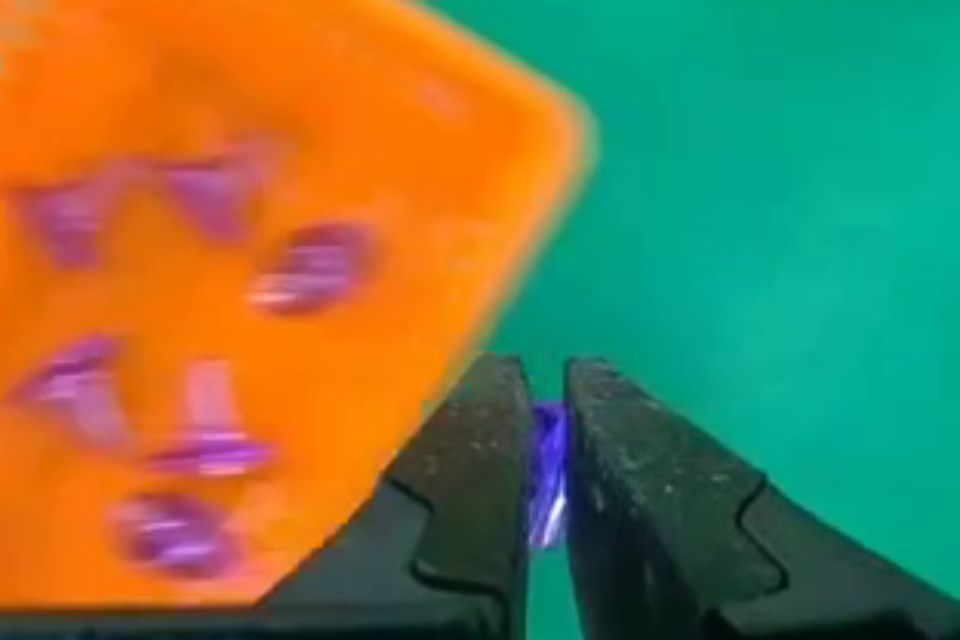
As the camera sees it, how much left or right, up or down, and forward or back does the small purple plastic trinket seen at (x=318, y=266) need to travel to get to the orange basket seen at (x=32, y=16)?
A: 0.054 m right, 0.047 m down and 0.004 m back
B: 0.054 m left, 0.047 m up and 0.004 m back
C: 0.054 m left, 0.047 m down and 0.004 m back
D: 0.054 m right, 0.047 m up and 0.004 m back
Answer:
B: 0.054 m left, 0.047 m up and 0.004 m back
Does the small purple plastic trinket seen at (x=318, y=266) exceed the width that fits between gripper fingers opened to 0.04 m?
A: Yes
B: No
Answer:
B: No
